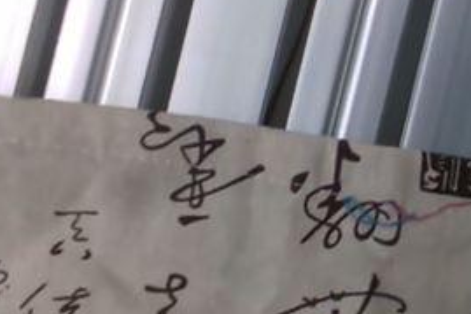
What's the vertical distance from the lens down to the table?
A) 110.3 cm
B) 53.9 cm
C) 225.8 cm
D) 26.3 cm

D) 26.3 cm

